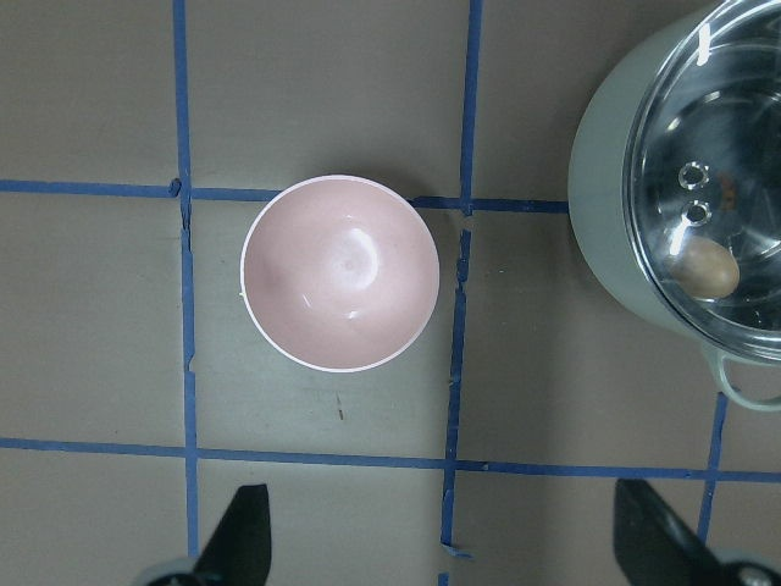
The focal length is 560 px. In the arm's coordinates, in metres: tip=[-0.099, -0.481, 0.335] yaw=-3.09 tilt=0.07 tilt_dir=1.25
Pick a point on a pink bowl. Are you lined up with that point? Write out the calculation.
Pink bowl: pixel (339, 263)
Going straight down, the gripper lands at: (419, 309)
Error right in the image ~ -0.067 m
Error up in the image ~ 0.029 m
Image right, in the arm's axes = (cos(yaw), sin(yaw)) = (cos(-3.09), sin(-3.09)) = (-0.999, -0.052)
Image up, in the arm's axes = (-sin(yaw), cos(yaw)) = (0.052, -0.999)
Move = error right * image right + error up * image up = -0.067 * (-0.999, -0.052) + 0.029 * (0.052, -0.999) = (0.068, -0.025) m
Goal = tip + move = (-0.099, -0.481) + (0.068, -0.025) = (-0.031, -0.506) m
Distance to move = sqrt(0.068**2 + (-0.025)**2) = 0.072 m
Lined up (within 0.02 m)? 0.072 >= 0.02, so no
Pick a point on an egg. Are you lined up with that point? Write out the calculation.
Egg: pixel (705, 271)
Going straight down, the gripper lands at: (419, 309)
Error right in the image ~ 0.212 m
Error up in the image ~ 0.029 m
Image right, in the arm's axes = (cos(yaw), sin(yaw)) = (cos(-3.09), sin(-3.09)) = (-0.999, -0.052)
Image up, in the arm's axes = (-sin(yaw), cos(yaw)) = (0.052, -0.999)
Move = error right * image right + error up * image up = 0.212 * (-0.999, -0.052) + 0.029 * (0.052, -0.999) = (-0.210, -0.040) m
Goal = tip + move = (-0.099, -0.481) + (-0.210, -0.040) = (-0.309, -0.521) m
Distance to move = sqrt((-0.210)**2 + (-0.040)**2) = 0.214 m
Lined up (within 0.02 m)? 0.214 >= 0.02, so no
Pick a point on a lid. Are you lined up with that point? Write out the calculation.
Lid: pixel (703, 155)
Going straight down, the gripper lands at: (419, 309)
Error right in the image ~ 0.215 m
Error up in the image ~ 0.114 m
Image right, in the arm's axes = (cos(yaw), sin(yaw)) = (cos(-3.09), sin(-3.09)) = (-0.999, -0.052)
Image up, in the arm's axes = (-sin(yaw), cos(yaw)) = (0.052, -0.999)
Move = error right * image right + error up * image up = 0.215 * (-0.999, -0.052) + 0.114 * (0.052, -0.999) = (-0.209, -0.125) m
Goal = tip + move = (-0.099, -0.481) + (-0.209, -0.125) = (-0.308, -0.606) m
Distance to move = sqrt((-0.209)**2 + (-0.125)**2) = 0.244 m
Lined up (within 0.02 m)? 0.244 >= 0.02, so no
